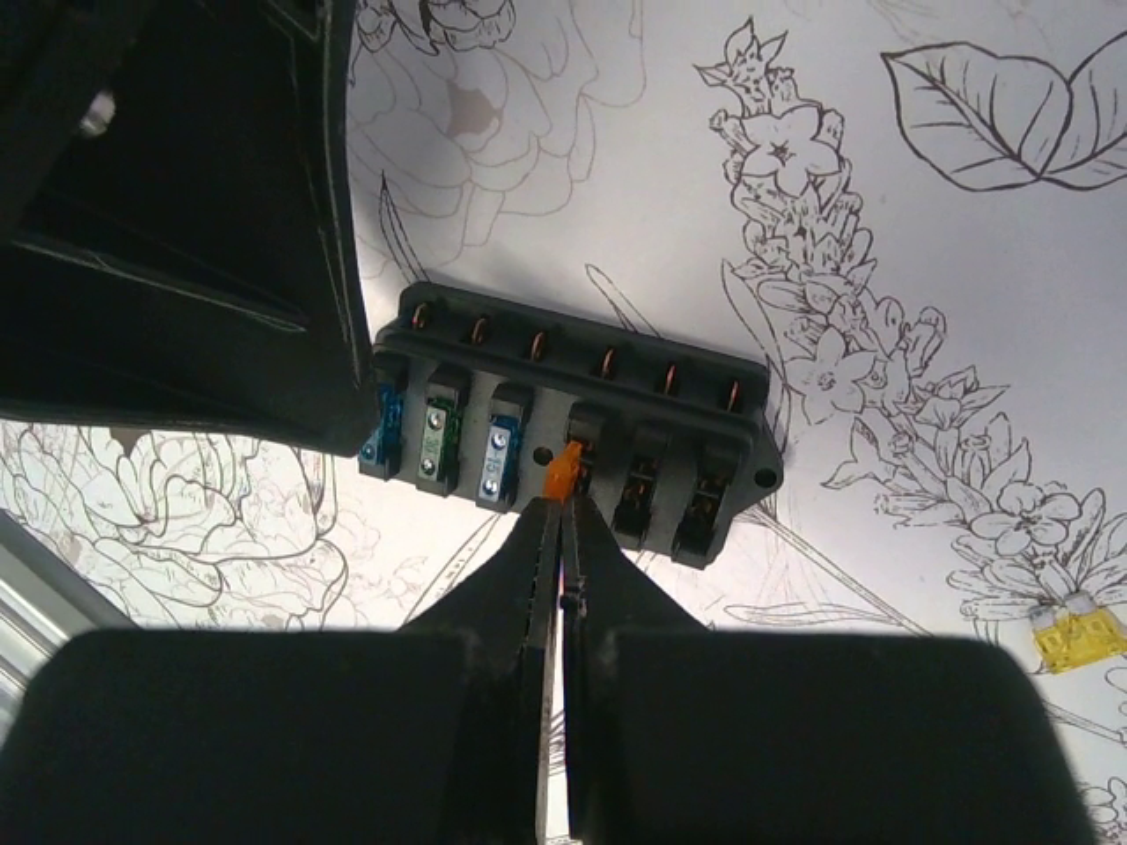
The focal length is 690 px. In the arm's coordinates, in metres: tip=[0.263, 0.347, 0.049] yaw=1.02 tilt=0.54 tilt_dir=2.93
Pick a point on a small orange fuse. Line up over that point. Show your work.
Small orange fuse: pixel (560, 479)
Where the gripper would land: (557, 481)
Error right in the image ~ 0.004 m
Error up in the image ~ 0.005 m
Image right, in the arm's axes = (cos(yaw), sin(yaw)) = (cos(1.02), sin(1.02)) = (0.523, 0.852)
Image up, in the arm's axes = (-sin(yaw), cos(yaw)) = (-0.852, 0.523)
Move = error right * image right + error up * image up = 0.004 * (0.523, 0.852) + 0.005 * (-0.852, 0.523) = (-0.002, 0.006) m
Goal = tip + move = (0.263, 0.347) + (-0.002, 0.006) = (0.261, 0.353) m
Distance to move = sqrt((-0.002)**2 + 0.006**2) = 0.006 m
Already lined up (within 0.02 m)? 0.006 < 0.02, so yes
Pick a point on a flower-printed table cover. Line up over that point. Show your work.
Flower-printed table cover: pixel (858, 194)
Where the gripper would land: (557, 481)
Error right in the image ~ 0.064 m
Error up in the image ~ 0.063 m
Image right, in the arm's axes = (cos(yaw), sin(yaw)) = (cos(1.02), sin(1.02)) = (0.523, 0.852)
Image up, in the arm's axes = (-sin(yaw), cos(yaw)) = (-0.852, 0.523)
Move = error right * image right + error up * image up = 0.064 * (0.523, 0.852) + 0.063 * (-0.852, 0.523) = (-0.020, 0.087) m
Goal = tip + move = (0.263, 0.347) + (-0.020, 0.087) = (0.243, 0.434) m
Distance to move = sqrt((-0.020)**2 + 0.087**2) = 0.089 m
Already lined up (within 0.02 m)? 0.089 >= 0.02, so no
